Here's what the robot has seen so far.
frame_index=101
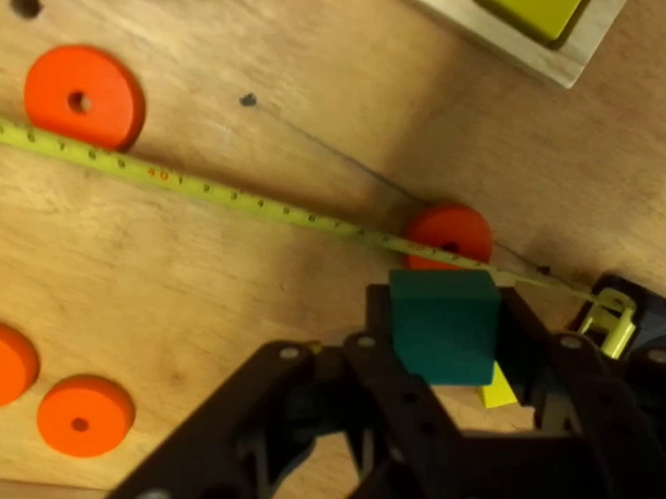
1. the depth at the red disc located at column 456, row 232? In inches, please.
8.0 inches
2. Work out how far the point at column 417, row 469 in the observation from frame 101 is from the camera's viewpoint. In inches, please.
3.0 inches
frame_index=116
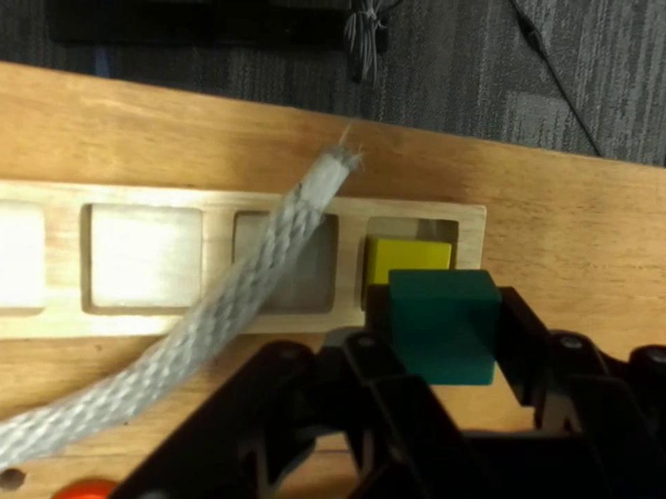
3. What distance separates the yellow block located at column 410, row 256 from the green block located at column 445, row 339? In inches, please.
2.2 inches
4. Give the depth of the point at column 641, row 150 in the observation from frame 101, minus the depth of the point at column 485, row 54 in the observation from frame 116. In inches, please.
-36.4 inches
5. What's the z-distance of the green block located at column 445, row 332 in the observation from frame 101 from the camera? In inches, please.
6.0 inches
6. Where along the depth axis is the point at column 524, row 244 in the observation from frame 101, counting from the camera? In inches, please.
8.6 inches
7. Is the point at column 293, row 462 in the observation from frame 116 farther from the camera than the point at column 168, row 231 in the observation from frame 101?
No
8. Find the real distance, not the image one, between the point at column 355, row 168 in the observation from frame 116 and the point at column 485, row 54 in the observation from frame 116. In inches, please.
41.9 inches
